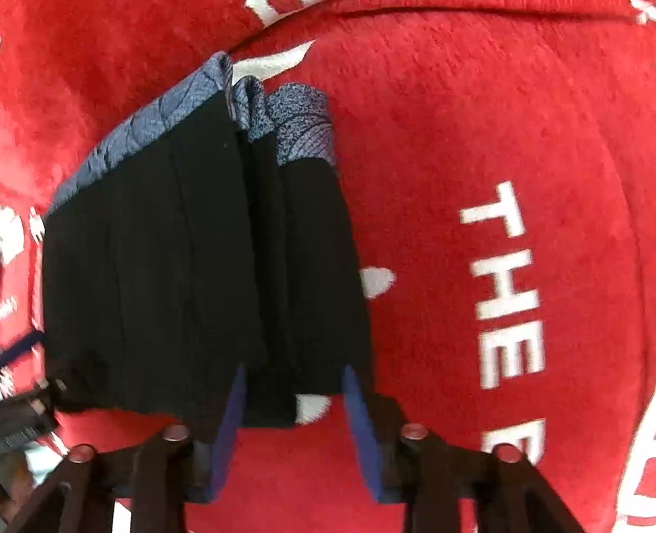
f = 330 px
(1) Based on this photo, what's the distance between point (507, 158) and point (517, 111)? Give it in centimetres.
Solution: 3.5
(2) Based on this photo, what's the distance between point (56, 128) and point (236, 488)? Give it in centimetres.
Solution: 38.5
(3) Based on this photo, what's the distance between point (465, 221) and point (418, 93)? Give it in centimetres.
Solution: 8.3
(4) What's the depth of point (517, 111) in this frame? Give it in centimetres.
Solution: 15.1
